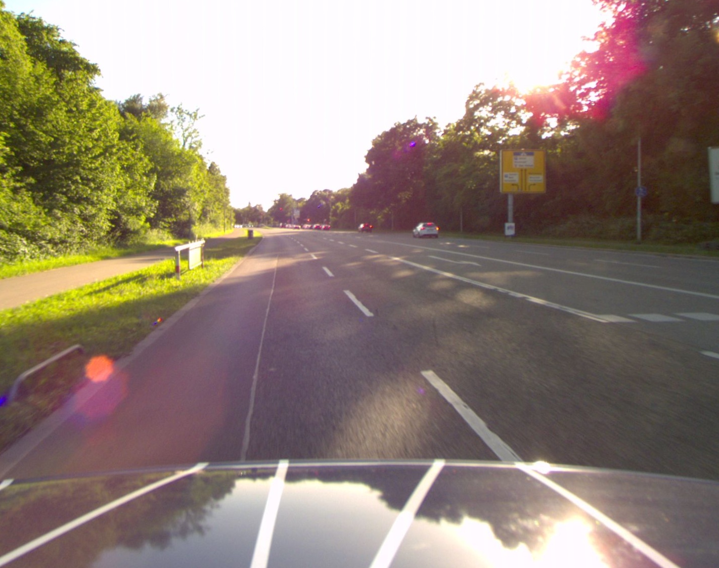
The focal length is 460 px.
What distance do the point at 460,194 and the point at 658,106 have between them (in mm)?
23619

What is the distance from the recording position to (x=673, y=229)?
26908 mm

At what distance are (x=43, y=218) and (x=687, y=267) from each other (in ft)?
68.1

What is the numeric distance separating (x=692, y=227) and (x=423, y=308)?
22.6 meters

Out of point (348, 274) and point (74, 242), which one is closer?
point (348, 274)

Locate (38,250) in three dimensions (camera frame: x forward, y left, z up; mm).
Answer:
(15092, 11794, 1147)

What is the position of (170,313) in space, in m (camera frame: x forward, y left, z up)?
(8.26, 3.58, -0.57)

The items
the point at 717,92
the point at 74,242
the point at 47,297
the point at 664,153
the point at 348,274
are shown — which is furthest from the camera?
the point at 664,153

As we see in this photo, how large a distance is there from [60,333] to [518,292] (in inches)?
370

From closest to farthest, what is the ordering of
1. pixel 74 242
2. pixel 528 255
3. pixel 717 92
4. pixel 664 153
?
pixel 74 242
pixel 528 255
pixel 717 92
pixel 664 153

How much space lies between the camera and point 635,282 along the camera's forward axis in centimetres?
1272

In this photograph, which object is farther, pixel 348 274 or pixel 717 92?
pixel 717 92

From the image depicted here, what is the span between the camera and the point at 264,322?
800 cm

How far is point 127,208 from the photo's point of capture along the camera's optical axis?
25010 millimetres

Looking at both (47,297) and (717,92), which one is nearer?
(47,297)

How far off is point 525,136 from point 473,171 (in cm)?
924

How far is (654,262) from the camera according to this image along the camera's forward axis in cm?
1827

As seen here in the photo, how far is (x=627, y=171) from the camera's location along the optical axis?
3370cm

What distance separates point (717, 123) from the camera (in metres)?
23.8

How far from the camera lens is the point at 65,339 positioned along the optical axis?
6.23 meters

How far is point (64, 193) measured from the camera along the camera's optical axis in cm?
1648

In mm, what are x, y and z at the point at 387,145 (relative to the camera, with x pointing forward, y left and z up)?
(74766, -3939, 22609)

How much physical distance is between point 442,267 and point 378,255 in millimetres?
6165
